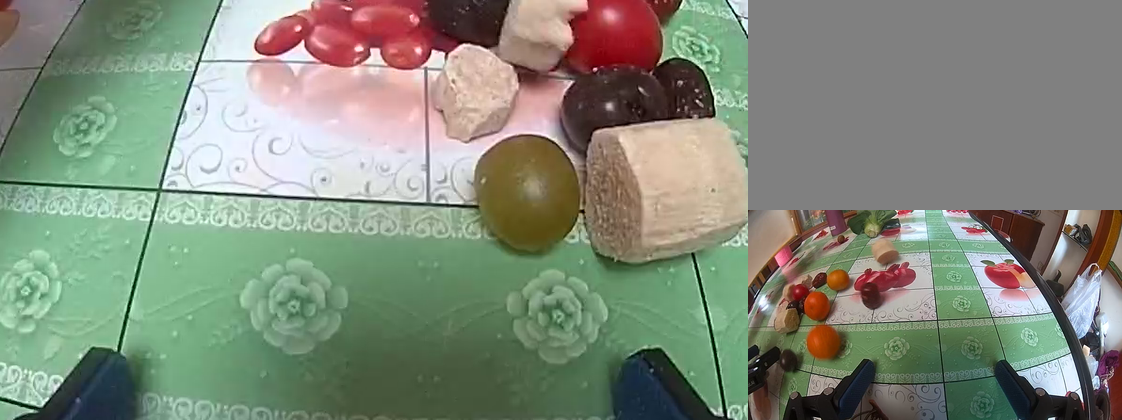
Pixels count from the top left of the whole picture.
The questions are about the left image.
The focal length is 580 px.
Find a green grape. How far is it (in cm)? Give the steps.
Location: (527, 191)
Edge pixels: (514, 135), (543, 252)
Span in the image = √((543 − 514)² + (252 − 135)²) = 121 px
Actual span ≈ 2.6 cm
Distance from the camera = focal length × actual span / span in the image = 580 × 2.6 / 121 = 12.5 cm
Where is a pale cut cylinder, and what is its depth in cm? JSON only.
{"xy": [666, 189], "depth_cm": 10.7}
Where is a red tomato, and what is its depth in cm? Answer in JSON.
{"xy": [614, 29], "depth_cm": 14.3}
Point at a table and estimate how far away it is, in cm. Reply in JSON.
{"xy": [289, 236], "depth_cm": 13.3}
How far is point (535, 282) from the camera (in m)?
0.13
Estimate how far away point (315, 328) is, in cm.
12.0
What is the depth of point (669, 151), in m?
0.11
